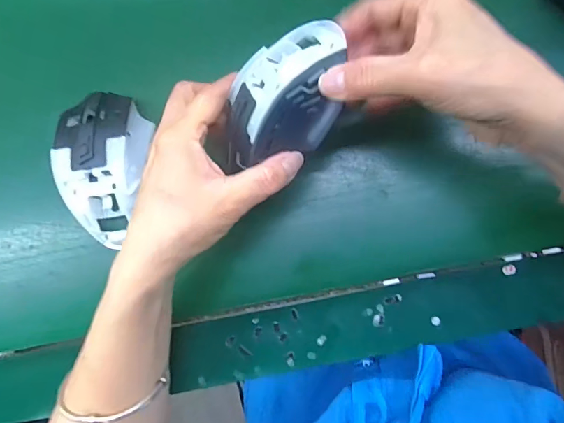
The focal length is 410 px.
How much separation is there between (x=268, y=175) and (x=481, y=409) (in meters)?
0.197

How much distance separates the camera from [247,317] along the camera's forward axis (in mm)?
324

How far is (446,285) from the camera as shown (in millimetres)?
304

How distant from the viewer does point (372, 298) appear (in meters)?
0.311

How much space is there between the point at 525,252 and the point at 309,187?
0.573 ft

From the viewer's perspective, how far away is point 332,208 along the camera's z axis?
32.2 centimetres

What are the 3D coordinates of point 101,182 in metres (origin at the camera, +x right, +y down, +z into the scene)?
(-0.128, -0.021, 0.312)

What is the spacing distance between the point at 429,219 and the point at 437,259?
3.2 cm

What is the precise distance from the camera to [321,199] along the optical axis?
324mm

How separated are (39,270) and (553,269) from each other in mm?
400

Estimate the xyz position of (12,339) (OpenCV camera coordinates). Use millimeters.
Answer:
(-215, 102, 363)

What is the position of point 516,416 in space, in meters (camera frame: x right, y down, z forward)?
(0.139, 0.121, 0.232)

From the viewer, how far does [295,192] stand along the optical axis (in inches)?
13.08

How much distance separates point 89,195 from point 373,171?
0.210 metres

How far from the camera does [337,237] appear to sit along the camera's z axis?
1.057 feet

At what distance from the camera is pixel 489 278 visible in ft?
0.983

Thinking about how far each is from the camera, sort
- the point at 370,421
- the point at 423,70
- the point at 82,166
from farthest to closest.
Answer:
the point at 82,166
the point at 370,421
the point at 423,70

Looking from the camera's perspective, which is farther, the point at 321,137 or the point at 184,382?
the point at 184,382

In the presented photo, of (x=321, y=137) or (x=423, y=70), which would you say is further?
(x=321, y=137)

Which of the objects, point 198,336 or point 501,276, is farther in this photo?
point 198,336

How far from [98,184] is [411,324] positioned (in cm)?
25.2

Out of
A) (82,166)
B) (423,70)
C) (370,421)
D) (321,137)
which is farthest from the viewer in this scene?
(82,166)

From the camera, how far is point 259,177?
24.1 cm
